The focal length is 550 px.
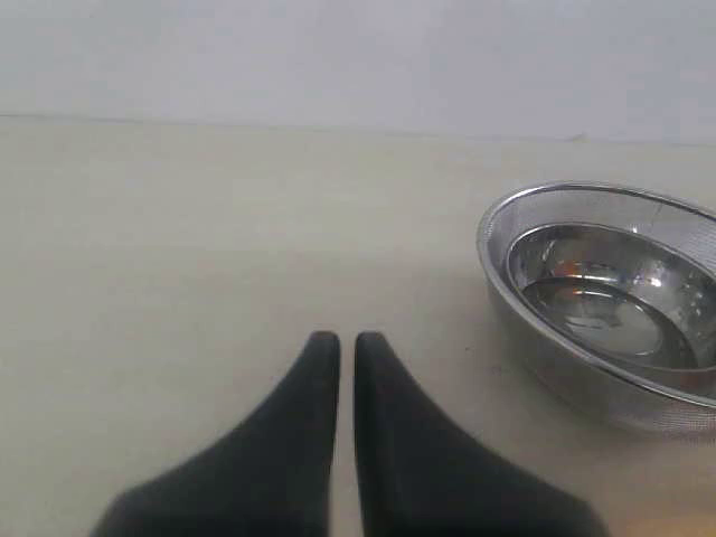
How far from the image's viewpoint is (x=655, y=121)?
698 millimetres

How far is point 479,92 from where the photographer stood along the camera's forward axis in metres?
0.661

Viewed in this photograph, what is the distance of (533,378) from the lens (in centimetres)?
35.6

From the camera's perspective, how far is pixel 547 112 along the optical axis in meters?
0.682

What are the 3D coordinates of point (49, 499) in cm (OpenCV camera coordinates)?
(-14.7, 12.4, 26.8)

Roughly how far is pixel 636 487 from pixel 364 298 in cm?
20.5

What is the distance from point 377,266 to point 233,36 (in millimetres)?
330

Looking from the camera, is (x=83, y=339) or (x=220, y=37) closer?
(x=83, y=339)

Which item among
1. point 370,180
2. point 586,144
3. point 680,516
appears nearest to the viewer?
point 680,516

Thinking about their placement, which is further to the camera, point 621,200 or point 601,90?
point 601,90

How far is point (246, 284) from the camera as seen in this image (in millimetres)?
418

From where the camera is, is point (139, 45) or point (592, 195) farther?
point (139, 45)

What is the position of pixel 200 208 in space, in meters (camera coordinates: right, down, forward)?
(-0.141, -0.031, 0.505)

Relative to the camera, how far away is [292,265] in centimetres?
44.2

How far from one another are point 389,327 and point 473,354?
0.060 meters

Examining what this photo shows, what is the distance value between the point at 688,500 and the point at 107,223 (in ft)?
1.485

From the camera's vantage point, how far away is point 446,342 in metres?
0.380

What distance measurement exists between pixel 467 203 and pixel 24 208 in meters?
0.404

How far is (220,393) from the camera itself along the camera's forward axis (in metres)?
0.330

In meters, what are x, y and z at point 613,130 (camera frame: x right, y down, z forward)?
(0.326, -0.142, 0.703)

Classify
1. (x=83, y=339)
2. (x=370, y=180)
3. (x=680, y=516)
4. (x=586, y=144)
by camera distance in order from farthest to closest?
1. (x=586, y=144)
2. (x=370, y=180)
3. (x=83, y=339)
4. (x=680, y=516)

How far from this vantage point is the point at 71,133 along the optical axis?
0.616m

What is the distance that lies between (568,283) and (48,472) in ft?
1.089
